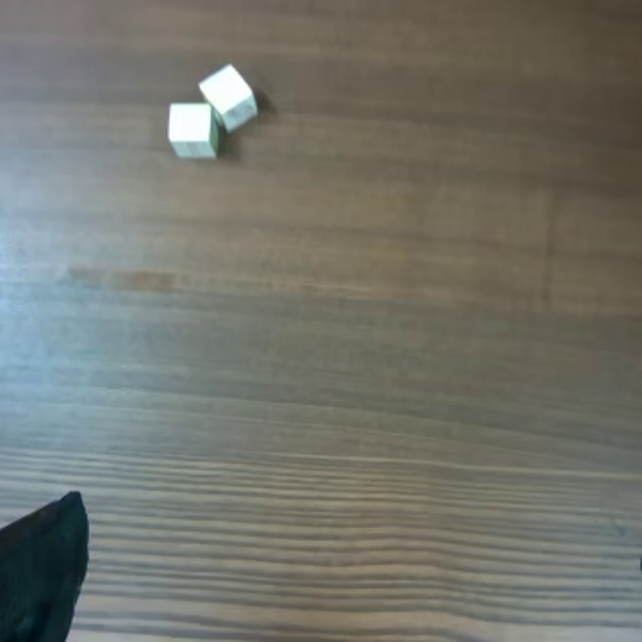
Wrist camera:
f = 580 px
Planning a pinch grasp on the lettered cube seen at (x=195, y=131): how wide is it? 3.7 centimetres.
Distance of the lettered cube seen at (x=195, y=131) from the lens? 43.5 centimetres.
